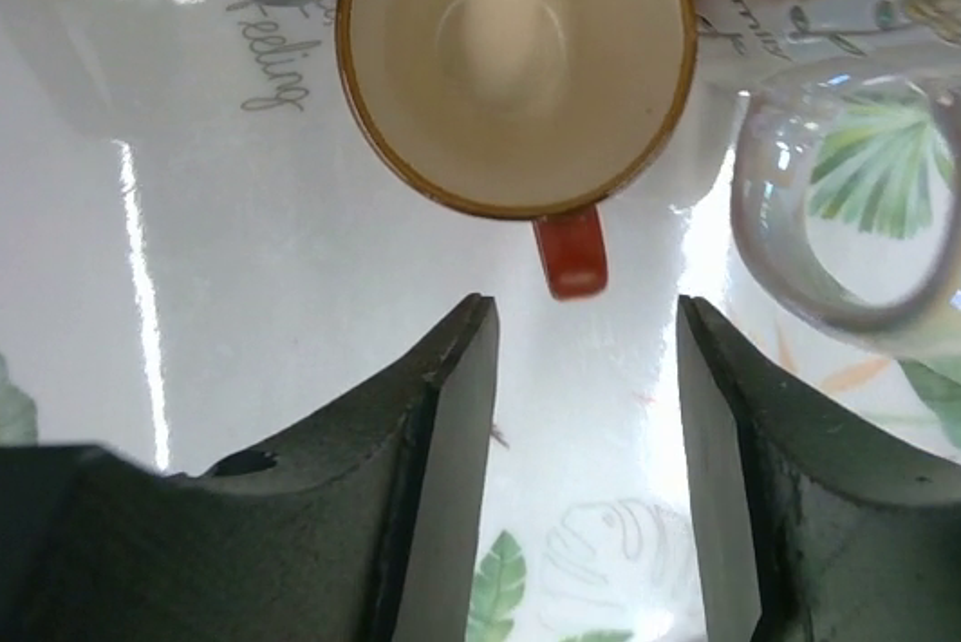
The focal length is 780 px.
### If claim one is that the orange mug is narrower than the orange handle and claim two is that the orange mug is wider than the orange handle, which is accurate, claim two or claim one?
Claim two.

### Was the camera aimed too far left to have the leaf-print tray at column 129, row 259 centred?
No.

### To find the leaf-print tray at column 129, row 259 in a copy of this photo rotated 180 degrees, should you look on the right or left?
Right.

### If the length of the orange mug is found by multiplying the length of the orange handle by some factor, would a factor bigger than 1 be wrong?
No.

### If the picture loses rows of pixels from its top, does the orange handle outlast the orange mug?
Yes.

